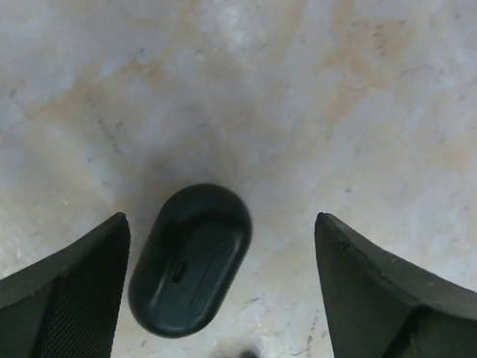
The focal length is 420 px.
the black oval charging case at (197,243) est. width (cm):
3.7
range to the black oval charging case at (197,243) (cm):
15.9
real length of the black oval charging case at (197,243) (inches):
2.5
